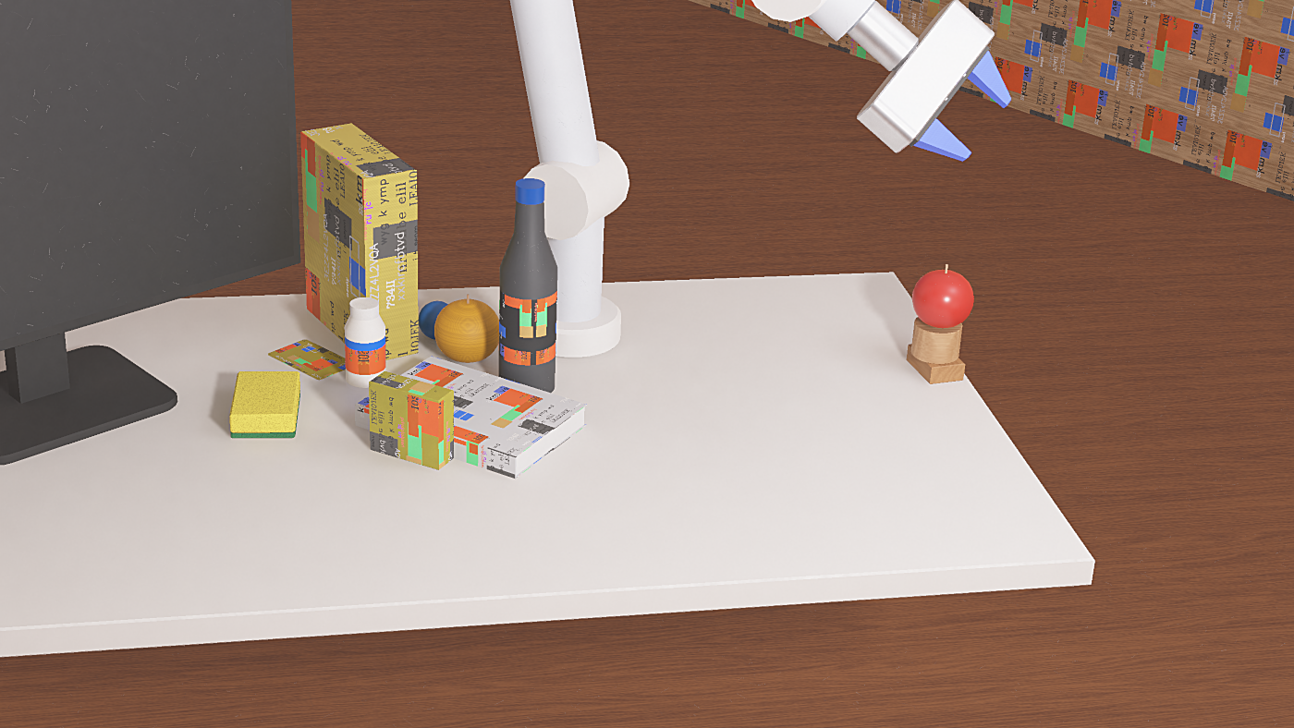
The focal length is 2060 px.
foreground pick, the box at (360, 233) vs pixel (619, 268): The box at (360, 233).
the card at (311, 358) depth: 7.3 feet.
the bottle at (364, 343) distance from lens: 7.1 feet.
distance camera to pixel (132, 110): 6.7 feet.
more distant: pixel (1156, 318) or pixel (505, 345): Pixel (1156, 318).
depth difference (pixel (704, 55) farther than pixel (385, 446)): 11.3 feet.
